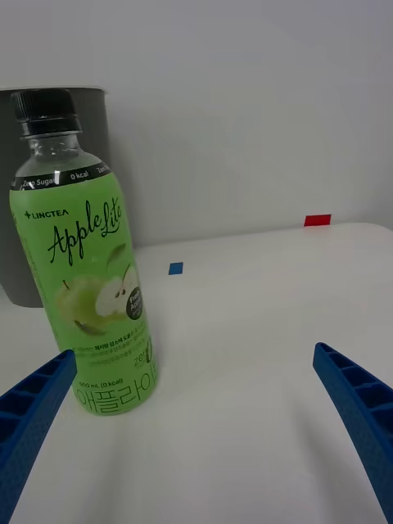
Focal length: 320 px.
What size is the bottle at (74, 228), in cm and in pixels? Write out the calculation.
Real span ≈ 20.4 cm
Opposite edges: (33, 90), (128, 409)
Apparent span = sqrt((128 - 33)^2 + (409 - 90)^2) = 333 px
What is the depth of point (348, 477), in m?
0.17
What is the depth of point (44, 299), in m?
0.19
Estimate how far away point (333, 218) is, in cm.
54.1
